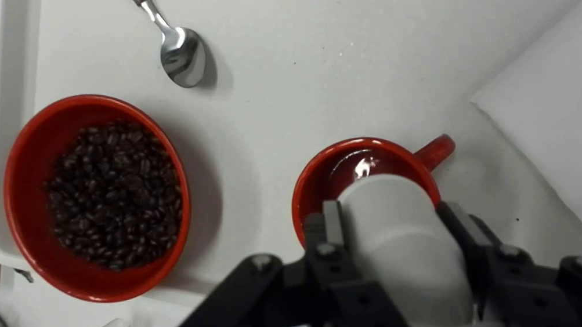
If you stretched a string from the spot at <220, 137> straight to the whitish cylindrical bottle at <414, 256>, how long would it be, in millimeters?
Around 259 mm, point to point.

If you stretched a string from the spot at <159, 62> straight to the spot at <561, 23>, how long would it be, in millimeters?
Around 305 mm, point to point.

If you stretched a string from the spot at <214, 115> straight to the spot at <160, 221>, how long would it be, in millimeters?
Around 98 mm, point to point.

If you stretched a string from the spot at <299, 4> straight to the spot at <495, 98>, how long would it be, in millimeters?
Around 163 mm, point to point.

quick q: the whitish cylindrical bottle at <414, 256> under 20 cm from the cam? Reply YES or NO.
YES.

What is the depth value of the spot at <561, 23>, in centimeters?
It's roughly 28 cm from the lens.

